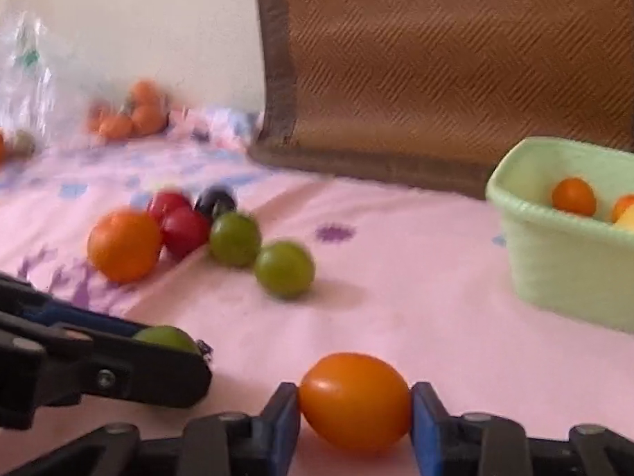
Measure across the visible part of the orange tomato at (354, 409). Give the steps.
Real size ≈ 2.9 cm
Edges: (354, 352), (354, 455)
Size in the image = 455 - 352 = 103 px
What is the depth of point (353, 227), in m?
0.319
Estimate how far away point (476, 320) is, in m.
0.229
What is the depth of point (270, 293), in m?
0.241
